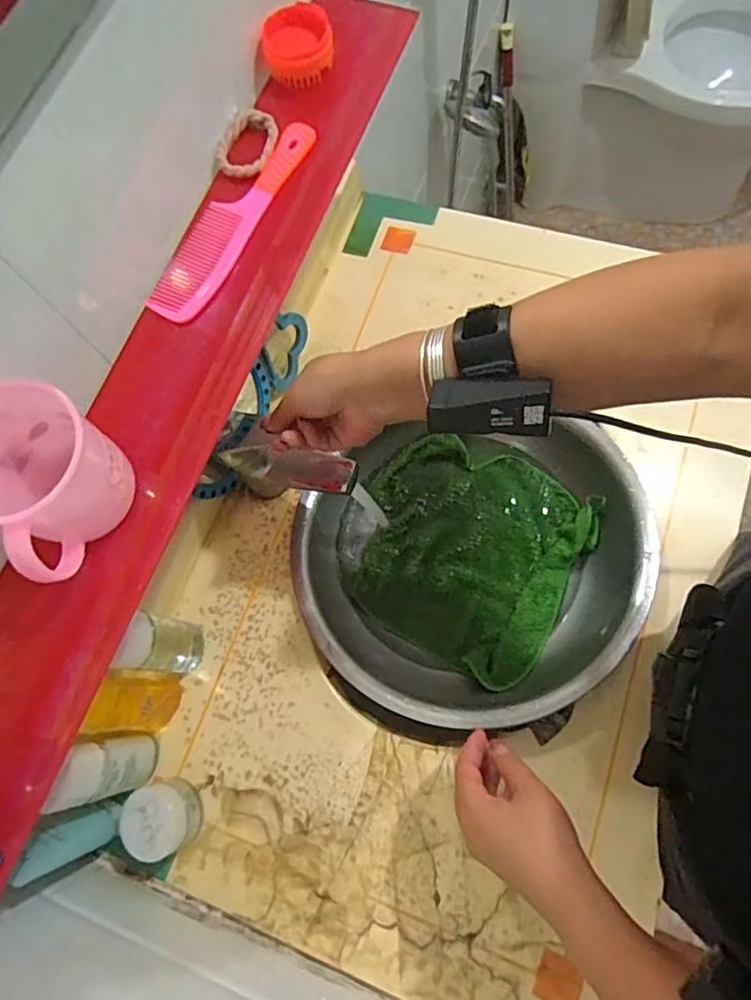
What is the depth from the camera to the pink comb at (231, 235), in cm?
46.9
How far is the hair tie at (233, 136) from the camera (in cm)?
48.3
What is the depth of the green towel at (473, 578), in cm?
64.6
